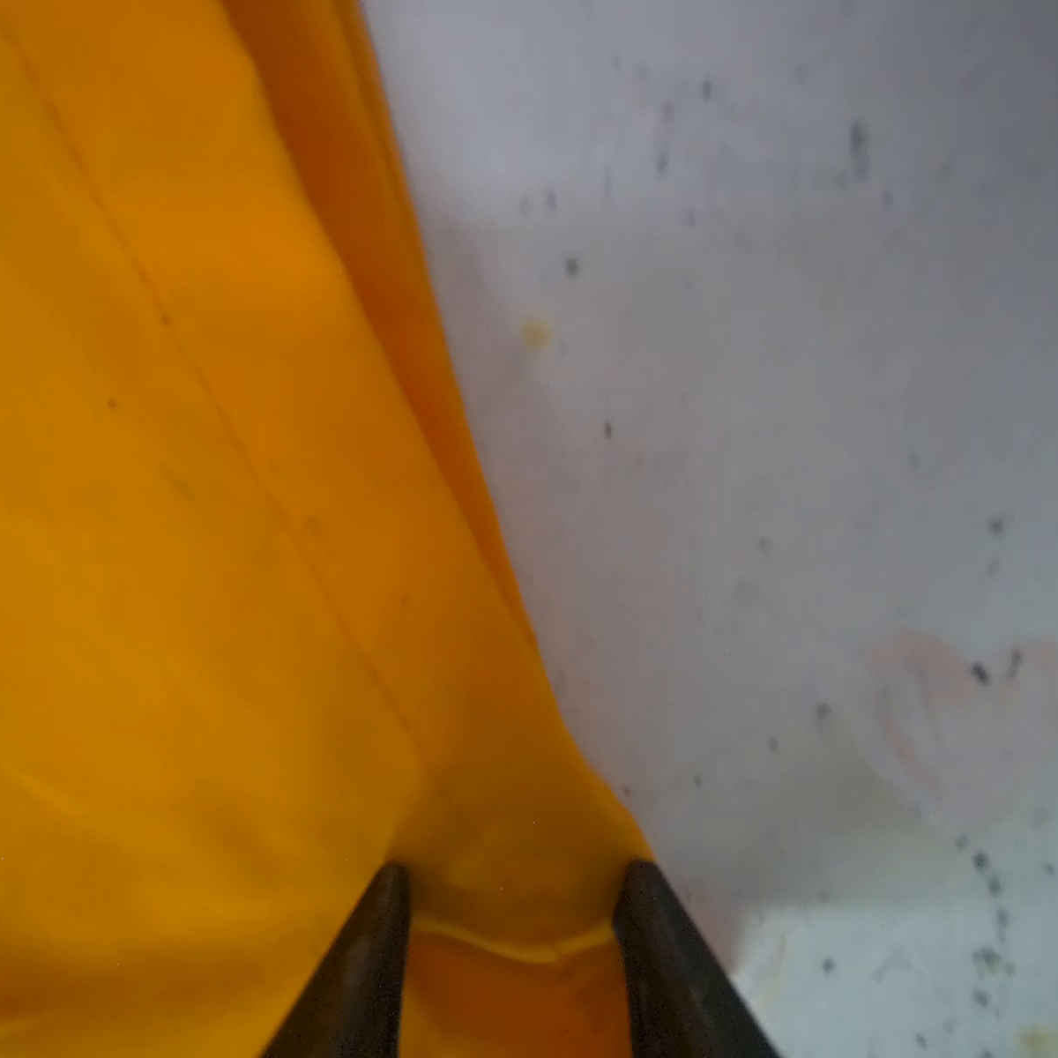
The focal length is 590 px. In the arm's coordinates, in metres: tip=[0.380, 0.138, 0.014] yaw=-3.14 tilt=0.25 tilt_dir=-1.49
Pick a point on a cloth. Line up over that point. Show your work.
Cloth: pixel (113, 655)
Going straight down, the gripper lands at: (511, 898)
Error right in the picture ~ -0.057 m
Error up in the picture ~ 0.039 m
Picture right, in the arm's axes = (cos(yaw), sin(yaw)) = (cos(-3.14), sin(-3.14)) = (-1.000, -0.002)
Picture up, in the arm's axes = (-sin(yaw), cos(yaw)) = (0.002, -1.000)
Move = error right * picture right + error up * picture up = -0.057 * (-1.000, -0.002) + 0.039 * (0.002, -1.000) = (0.057, -0.039) m
New position = tip + move = (0.380, 0.138) + (0.057, -0.039) = (0.437, 0.099) m
Length of the move = sqrt(0.057**2 + (-0.039)**2) = 0.069 m
Lined up before the move (within 0.02 m)? 0.069 >= 0.02, so no
